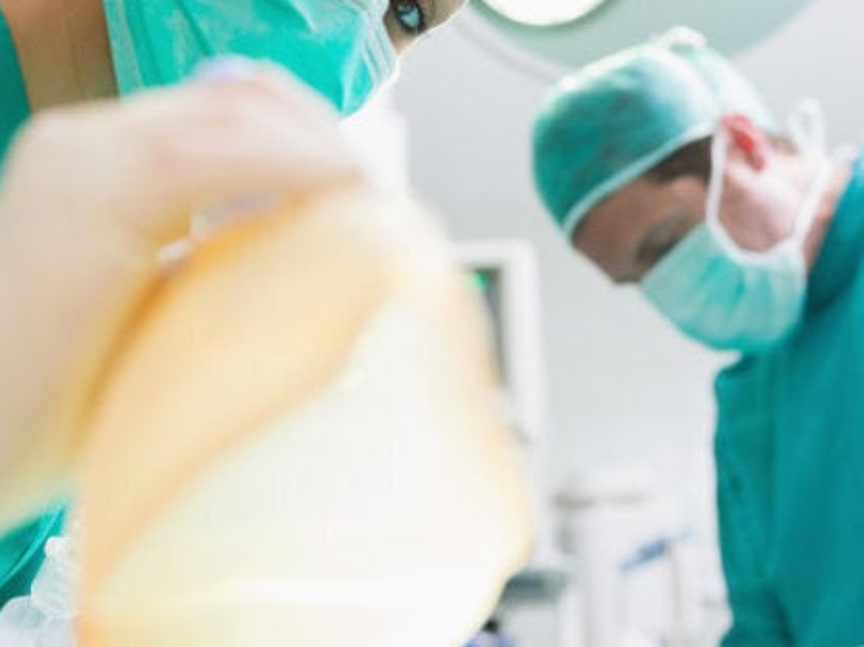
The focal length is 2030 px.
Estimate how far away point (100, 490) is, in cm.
97.1
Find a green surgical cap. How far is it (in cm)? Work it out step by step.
Location: (631, 118)
Opposite edges: (536, 176), (728, 63)
Apparent size = √((728 − 536)² + (176 − 63)²) = 223 px
Real size ≈ 22.0 cm
Distance from the camera = focal length × real size ÷ apparent size = 2030 × 22.0 ÷ 223 = 200.3 cm
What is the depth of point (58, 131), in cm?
97.0
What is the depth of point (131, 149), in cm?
96.5
